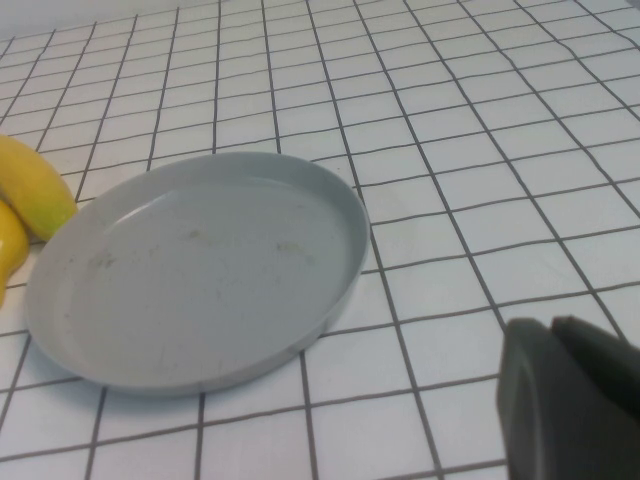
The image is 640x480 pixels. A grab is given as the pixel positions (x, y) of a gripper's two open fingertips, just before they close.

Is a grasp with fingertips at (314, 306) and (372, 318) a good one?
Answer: Yes

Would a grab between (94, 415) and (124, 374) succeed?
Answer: Yes

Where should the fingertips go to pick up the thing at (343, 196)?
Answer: [[18, 362], [81, 323]]

